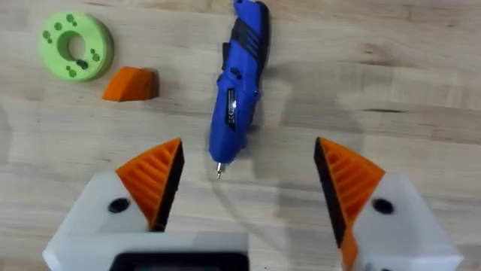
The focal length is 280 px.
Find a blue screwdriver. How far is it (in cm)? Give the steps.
Pixel: (246, 49)
Edges: (218, 86), (260, 93)
Size in pixels = sqrt((260 - 218)^2 + (93 - 86)^2) = 43 px
Physical size ≈ 5.3 cm
Distance = focal length * physical size / size in pixels = 280 * 5.3 / 43 = 34.5 cm
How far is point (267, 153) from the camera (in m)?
0.381
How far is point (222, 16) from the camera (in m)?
0.359
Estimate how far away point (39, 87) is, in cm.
38.3
